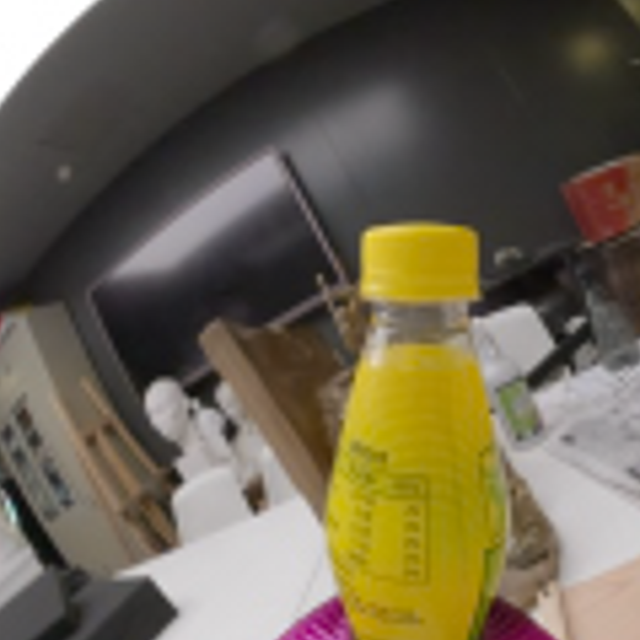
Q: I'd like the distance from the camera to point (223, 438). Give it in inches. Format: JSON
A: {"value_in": 96.7}
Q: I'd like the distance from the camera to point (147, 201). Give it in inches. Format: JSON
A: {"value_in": 109.9}
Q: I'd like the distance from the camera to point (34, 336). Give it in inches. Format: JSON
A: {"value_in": 105.7}
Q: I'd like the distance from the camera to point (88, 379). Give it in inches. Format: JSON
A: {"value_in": 115.6}
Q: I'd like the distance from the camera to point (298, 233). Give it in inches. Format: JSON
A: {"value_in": 97.4}
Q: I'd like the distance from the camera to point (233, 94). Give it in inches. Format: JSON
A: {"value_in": 102.6}
